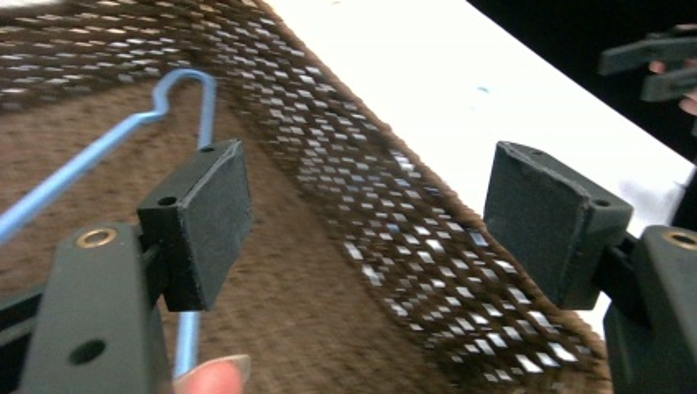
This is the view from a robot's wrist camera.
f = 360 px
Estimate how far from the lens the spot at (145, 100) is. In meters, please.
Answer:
0.304
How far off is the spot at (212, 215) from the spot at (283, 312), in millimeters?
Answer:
164
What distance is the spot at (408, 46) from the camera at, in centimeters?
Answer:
49.8
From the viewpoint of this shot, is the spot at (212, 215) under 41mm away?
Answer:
no
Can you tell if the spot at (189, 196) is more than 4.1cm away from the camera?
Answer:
yes
